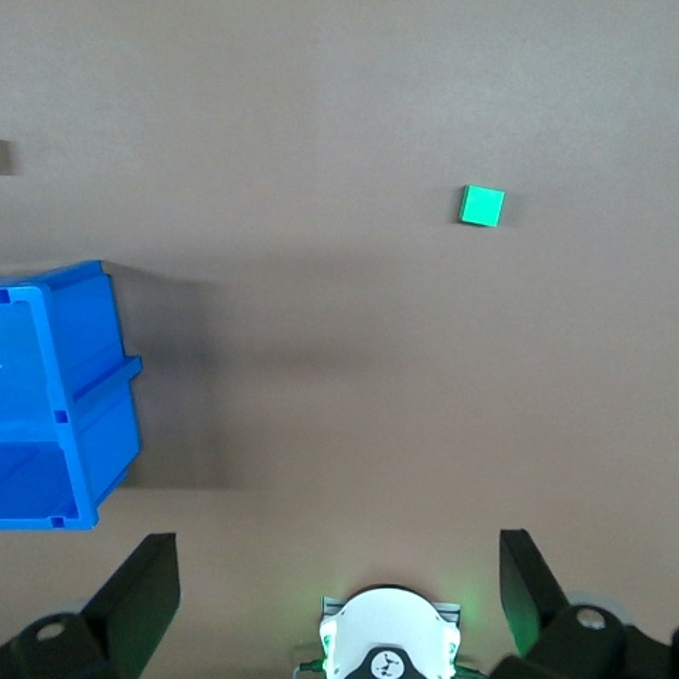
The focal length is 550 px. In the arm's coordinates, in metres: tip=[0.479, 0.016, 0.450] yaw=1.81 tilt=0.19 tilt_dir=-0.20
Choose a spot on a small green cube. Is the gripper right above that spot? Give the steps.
Small green cube: pixel (480, 208)
Where the gripper would land: (395, 276)
Error right in the picture ≈ 0.086 m
Error up in the picture ≈ 0.074 m
Picture right, in the arm's axes = (cos(yaw), sin(yaw)) = (cos(1.81), sin(1.81)) = (-0.237, 0.972)
Picture up, in the arm's axes = (-sin(yaw), cos(yaw)) = (-0.972, -0.237)
Move = error right × picture right + error up × picture up = 0.086 × (-0.237, 0.972) + 0.074 × (-0.972, -0.237) = (-0.092, 0.066) m
New position = tip + move = (0.479, 0.016) + (-0.092, 0.066) = (0.387, 0.082) m
Distance to move = √((-0.092)² + 0.066²) = 0.113 m
Lined up (within 0.02 m)? 0.113 ≥ 0.02, so no
